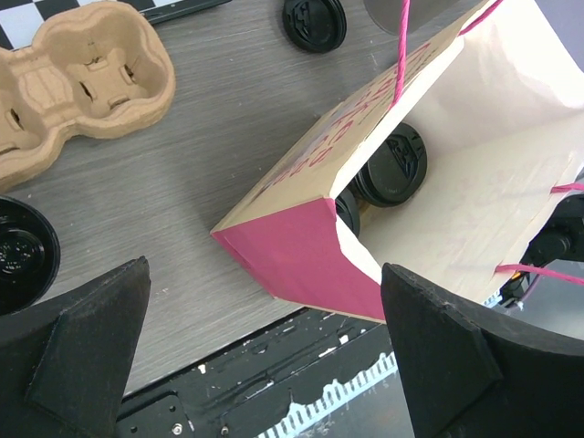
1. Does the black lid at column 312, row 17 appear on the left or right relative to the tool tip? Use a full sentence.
To reach the black lid at column 312, row 17, the hand has to go right.
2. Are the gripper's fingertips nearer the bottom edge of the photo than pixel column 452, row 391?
No.
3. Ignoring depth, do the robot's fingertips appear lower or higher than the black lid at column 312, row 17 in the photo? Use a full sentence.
The robot's fingertips are lower in the photo.
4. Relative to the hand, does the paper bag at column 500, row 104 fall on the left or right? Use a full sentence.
The paper bag at column 500, row 104 is positioned to the gripper's right.
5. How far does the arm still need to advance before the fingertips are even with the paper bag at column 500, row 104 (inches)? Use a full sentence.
The approach depth from the fingertips to the paper bag at column 500, row 104 is about 7.7 inches.
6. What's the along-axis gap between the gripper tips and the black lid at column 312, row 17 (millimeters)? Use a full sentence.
The axial distance from the jaws to the black lid at column 312, row 17 is 436 millimeters.
